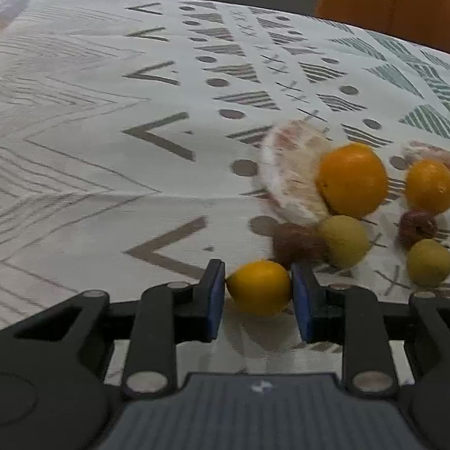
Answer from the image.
gripper aperture needed for the small orange fruit seen at (352,179) in centimeters?
approx. 4.0 cm
